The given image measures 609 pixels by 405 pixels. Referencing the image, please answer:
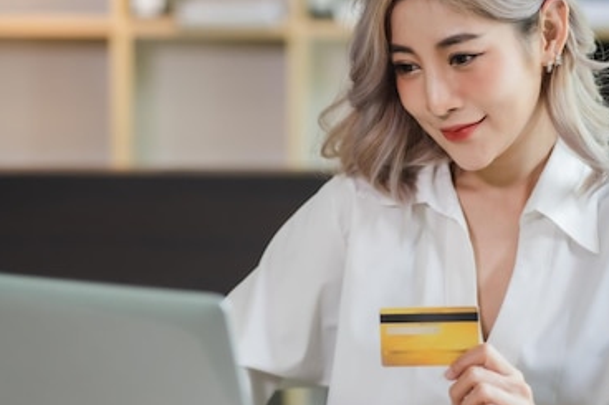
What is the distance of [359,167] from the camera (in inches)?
84.8

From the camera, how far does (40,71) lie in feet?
13.3

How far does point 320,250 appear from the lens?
2143 mm

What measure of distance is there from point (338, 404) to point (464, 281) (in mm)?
257

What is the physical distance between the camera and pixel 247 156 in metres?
4.06

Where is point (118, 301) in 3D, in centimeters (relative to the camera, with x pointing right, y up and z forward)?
(-15, -8, 116)

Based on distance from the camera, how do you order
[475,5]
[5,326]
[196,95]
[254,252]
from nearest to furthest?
[5,326] < [475,5] < [254,252] < [196,95]

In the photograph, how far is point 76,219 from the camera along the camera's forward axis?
11.0 ft

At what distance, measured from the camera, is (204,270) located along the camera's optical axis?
3358 millimetres

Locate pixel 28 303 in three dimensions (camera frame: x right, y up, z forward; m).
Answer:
(-0.23, -0.08, 1.21)

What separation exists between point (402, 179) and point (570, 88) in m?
0.28

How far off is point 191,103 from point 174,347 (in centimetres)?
292

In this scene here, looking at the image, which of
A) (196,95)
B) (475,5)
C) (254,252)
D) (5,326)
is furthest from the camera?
(196,95)

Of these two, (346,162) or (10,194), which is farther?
(10,194)

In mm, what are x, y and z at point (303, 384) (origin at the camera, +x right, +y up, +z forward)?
(-1, -288, 2269)

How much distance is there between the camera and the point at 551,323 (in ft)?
6.48

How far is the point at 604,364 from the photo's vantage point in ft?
6.45

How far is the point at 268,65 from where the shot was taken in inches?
158

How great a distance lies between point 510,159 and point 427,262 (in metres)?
0.20

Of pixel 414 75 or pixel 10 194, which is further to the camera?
pixel 10 194

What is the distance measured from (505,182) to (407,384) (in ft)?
1.09

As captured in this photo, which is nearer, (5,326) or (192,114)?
(5,326)

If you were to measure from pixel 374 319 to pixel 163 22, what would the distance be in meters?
1.84
